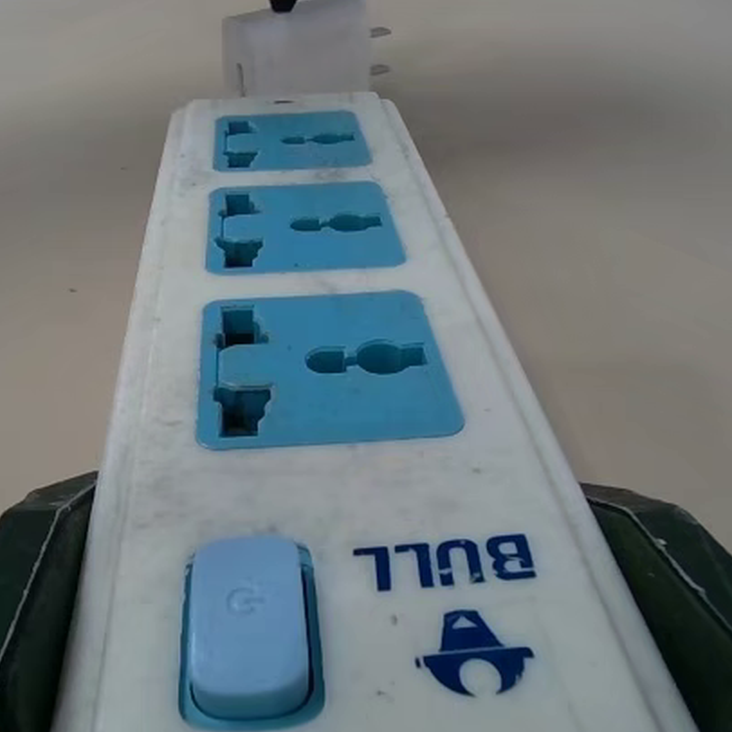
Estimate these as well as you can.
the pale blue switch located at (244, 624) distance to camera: 6.4 cm.
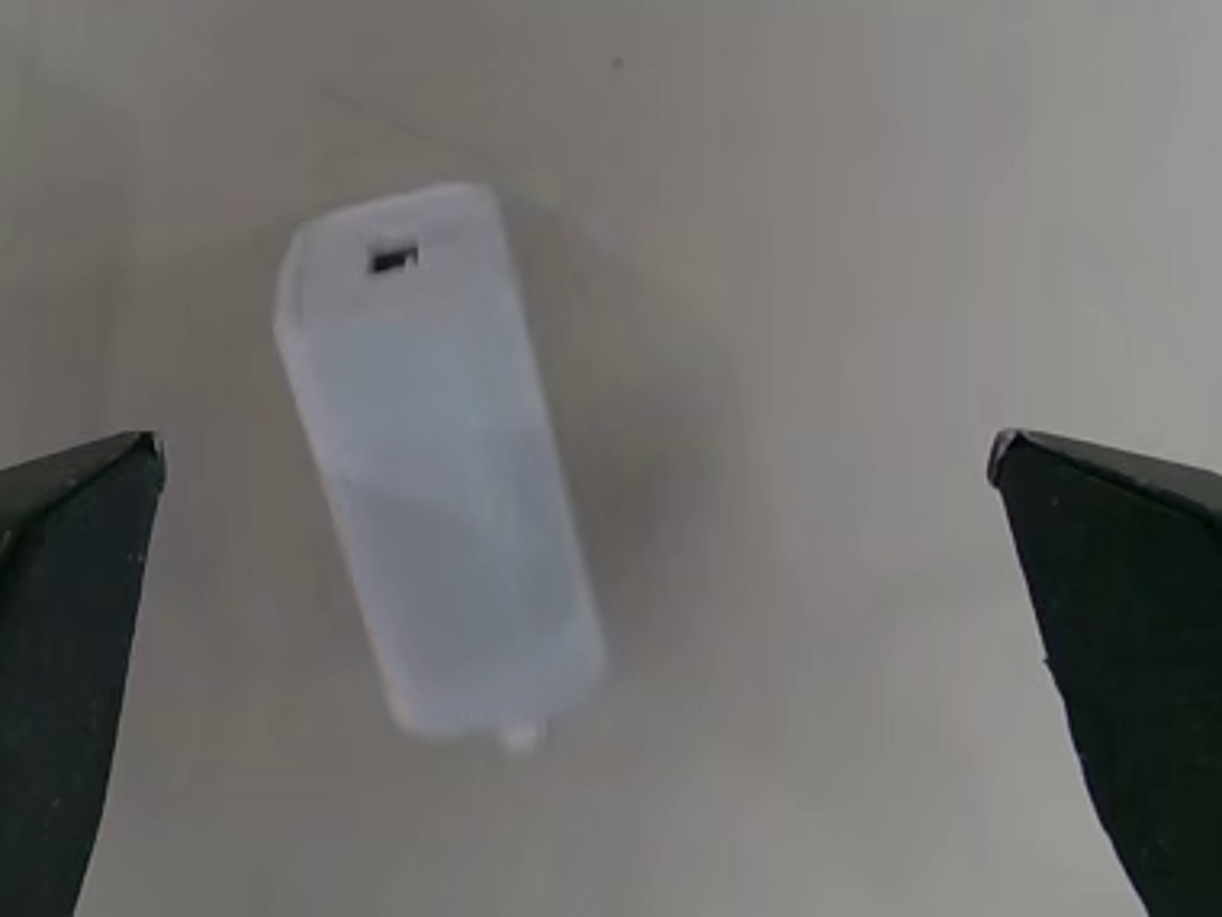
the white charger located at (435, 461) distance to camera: 11.7 cm.
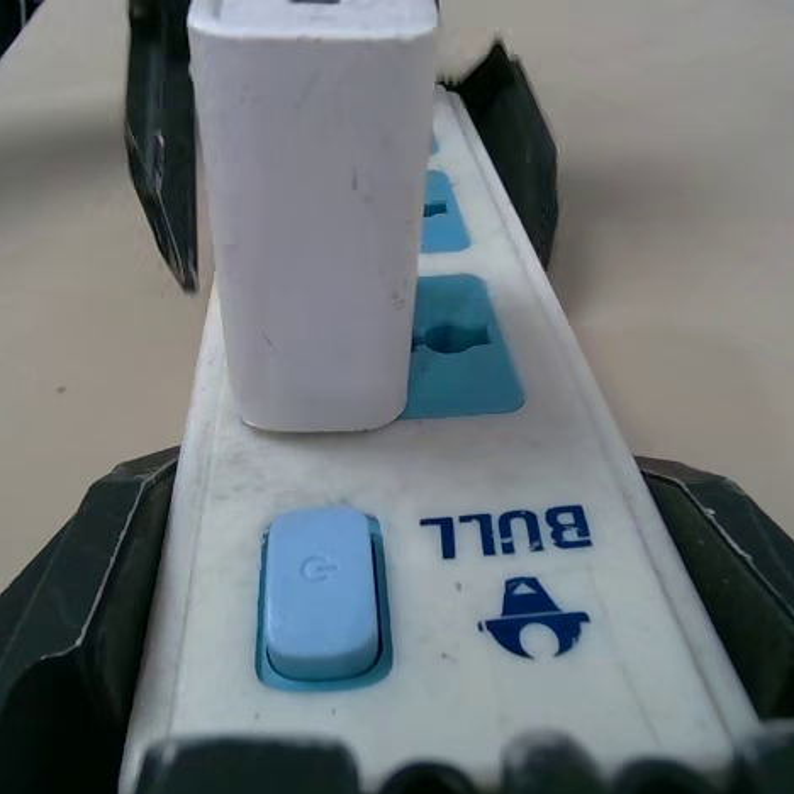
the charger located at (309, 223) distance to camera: 6.8 cm.
